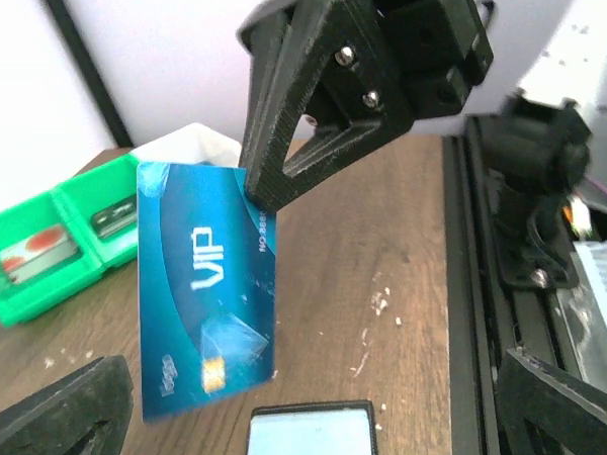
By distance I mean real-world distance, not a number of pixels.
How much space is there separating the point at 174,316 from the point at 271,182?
2.24 inches

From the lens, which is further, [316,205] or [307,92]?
[316,205]

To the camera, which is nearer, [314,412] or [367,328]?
[314,412]

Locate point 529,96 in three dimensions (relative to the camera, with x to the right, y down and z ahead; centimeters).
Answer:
(20.8, -12.1, 35.9)

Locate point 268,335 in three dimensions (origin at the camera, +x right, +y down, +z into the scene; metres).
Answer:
(-0.014, 0.043, 0.157)

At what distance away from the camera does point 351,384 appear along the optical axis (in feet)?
1.139

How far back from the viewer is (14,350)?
453mm

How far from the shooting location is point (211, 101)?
2.624ft

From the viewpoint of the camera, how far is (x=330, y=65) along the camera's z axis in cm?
15.1

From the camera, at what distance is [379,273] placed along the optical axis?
444 millimetres

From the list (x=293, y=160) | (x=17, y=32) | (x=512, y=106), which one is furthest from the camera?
(x=17, y=32)

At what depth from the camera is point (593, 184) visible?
1.587ft

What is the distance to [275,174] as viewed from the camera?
144mm

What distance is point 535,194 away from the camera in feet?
1.285

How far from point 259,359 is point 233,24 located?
2.236 feet

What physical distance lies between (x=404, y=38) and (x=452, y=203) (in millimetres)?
409

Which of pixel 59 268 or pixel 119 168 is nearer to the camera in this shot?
pixel 59 268

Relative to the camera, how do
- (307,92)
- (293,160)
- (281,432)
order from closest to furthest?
1. (307,92)
2. (293,160)
3. (281,432)

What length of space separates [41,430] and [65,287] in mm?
479

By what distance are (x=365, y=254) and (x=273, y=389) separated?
0.192 m

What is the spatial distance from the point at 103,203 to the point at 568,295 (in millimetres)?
637

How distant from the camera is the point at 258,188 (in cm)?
14.2

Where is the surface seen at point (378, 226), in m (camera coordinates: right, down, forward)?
(0.096, -0.001, 0.506)
